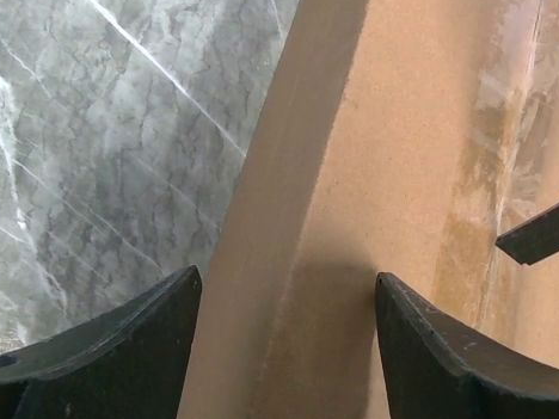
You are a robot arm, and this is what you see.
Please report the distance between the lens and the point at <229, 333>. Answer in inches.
6.4 in
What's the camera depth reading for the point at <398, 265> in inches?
6.1 in
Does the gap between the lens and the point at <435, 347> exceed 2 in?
yes
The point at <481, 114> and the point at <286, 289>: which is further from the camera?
the point at <481, 114>
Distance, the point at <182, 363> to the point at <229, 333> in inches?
1.4 in
